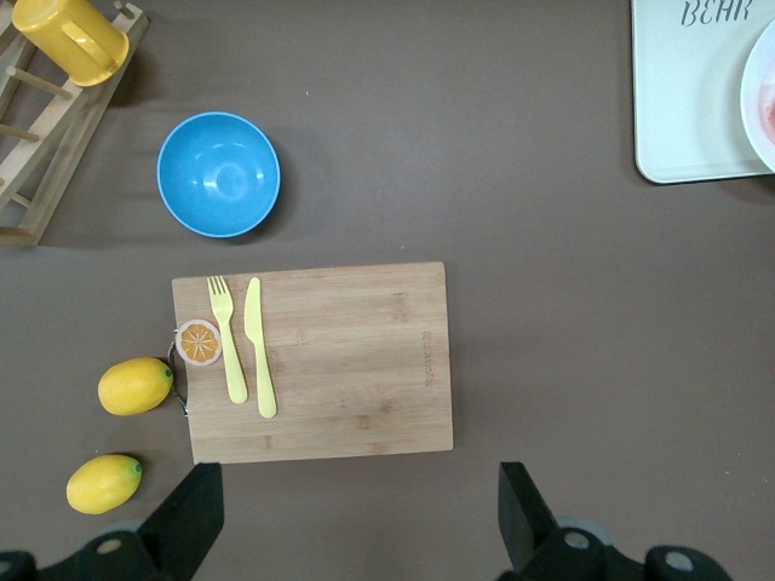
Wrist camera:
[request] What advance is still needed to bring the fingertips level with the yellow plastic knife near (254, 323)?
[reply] 40.1 cm
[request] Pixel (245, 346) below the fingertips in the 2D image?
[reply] no
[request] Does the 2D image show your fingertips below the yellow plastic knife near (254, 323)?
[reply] yes
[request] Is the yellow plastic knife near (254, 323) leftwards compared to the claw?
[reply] yes
